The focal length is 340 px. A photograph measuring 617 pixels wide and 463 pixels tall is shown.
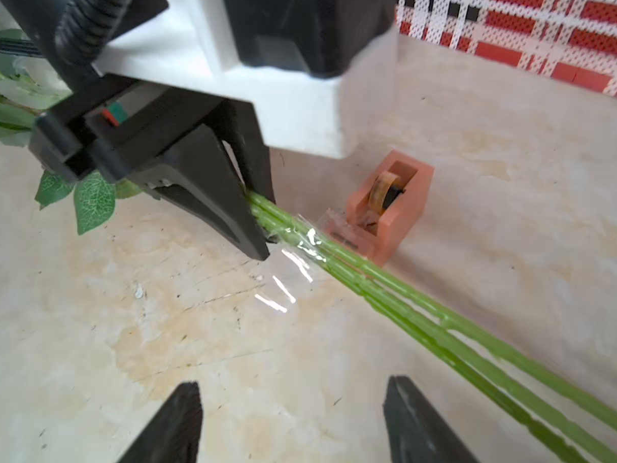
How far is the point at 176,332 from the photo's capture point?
0.305 m

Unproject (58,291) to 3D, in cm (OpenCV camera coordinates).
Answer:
(-25.7, 5.7, 33.7)

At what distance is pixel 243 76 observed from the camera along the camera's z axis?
0.081 meters

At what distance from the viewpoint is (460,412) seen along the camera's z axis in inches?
10.09

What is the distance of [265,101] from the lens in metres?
0.083

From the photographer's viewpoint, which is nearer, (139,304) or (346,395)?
(346,395)

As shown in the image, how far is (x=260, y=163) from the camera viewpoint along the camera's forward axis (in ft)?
0.532

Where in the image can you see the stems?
(448, 340)

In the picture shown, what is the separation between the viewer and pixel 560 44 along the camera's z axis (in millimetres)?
485

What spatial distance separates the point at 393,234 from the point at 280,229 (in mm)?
178

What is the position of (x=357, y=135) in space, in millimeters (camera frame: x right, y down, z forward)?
(12, -23, 87)

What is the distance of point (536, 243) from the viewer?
0.331 m

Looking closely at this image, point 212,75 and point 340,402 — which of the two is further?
point 340,402

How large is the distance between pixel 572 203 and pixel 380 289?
31.4cm

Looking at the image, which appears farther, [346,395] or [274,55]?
[346,395]

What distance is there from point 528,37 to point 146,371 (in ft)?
2.067

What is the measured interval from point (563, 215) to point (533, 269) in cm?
7.4

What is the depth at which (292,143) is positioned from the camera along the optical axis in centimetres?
8.9
